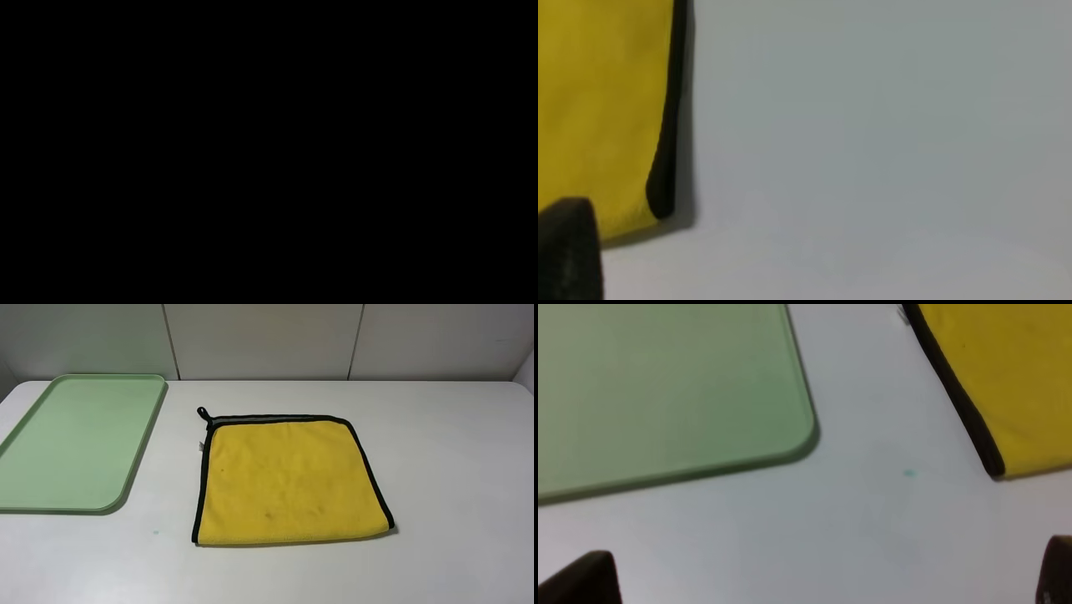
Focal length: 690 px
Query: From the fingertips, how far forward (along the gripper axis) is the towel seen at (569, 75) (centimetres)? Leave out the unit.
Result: 33.4
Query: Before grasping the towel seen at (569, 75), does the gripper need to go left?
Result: Yes
